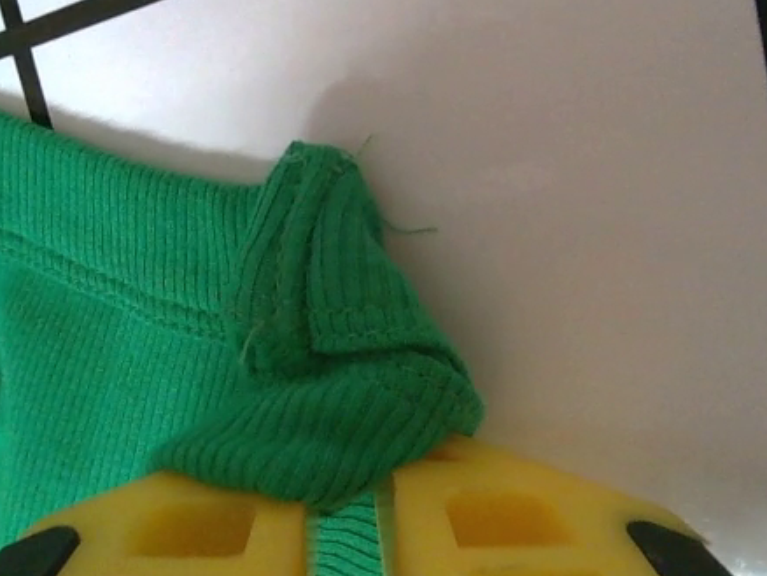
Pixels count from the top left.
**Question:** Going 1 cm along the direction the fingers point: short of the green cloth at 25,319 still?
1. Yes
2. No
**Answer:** 1

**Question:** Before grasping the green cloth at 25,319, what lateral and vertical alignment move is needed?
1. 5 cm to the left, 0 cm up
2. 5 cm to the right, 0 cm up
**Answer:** 1

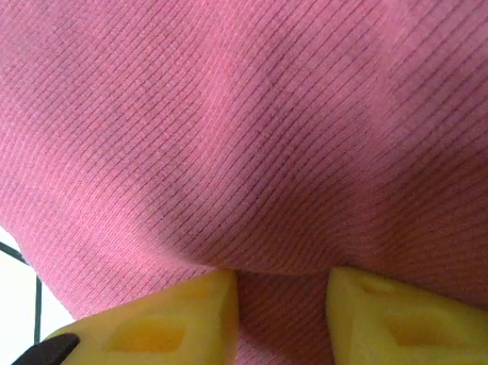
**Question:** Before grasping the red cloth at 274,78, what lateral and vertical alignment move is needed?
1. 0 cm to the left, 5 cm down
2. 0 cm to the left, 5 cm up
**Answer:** 2

